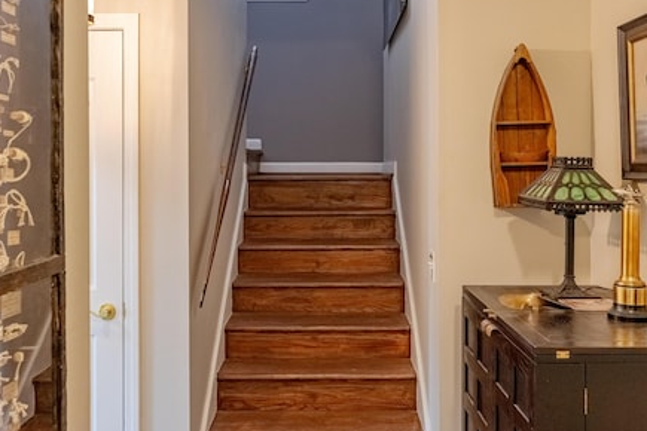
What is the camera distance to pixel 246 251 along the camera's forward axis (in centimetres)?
390

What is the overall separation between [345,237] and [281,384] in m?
1.26

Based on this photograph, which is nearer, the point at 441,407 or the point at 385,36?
the point at 441,407

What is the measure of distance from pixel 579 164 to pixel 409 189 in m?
1.52

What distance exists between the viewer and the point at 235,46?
3.77 metres

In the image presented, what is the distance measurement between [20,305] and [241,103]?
276 centimetres

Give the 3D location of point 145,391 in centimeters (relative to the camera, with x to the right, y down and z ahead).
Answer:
(-71, 70, 267)

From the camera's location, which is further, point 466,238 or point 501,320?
point 466,238

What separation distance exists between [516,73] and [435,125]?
1.23 ft

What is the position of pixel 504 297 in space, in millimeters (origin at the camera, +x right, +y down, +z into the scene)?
(627, 284, 2258)

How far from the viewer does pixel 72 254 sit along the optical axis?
135 cm

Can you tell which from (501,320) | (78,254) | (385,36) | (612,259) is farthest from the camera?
(385,36)

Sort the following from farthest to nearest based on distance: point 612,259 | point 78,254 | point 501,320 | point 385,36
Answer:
point 385,36, point 612,259, point 501,320, point 78,254

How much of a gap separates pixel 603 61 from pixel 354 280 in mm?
1863

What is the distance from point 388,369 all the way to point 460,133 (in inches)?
50.7

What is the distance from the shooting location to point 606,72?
7.97 ft

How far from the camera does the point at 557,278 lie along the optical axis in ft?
8.58

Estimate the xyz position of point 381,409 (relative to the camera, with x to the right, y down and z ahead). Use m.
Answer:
(0.28, 0.93, 3.19)

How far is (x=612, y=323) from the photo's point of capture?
1.86 m

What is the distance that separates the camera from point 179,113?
8.45ft

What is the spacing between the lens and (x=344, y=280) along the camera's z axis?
3.77 meters

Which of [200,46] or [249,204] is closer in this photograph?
[200,46]

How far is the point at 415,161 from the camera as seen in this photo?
3263 millimetres
